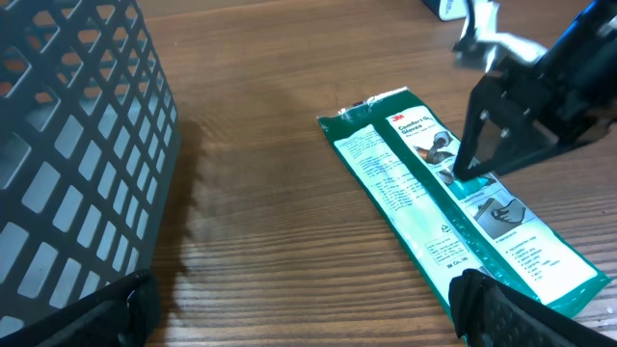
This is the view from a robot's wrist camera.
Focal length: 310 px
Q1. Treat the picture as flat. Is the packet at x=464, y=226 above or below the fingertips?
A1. Above

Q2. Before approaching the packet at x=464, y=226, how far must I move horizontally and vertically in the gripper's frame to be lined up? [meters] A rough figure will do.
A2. Right: 0.15 m, then down: 0.10 m

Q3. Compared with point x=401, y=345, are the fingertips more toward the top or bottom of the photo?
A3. Top

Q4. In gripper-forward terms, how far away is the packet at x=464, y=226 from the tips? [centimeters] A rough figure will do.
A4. 17 cm

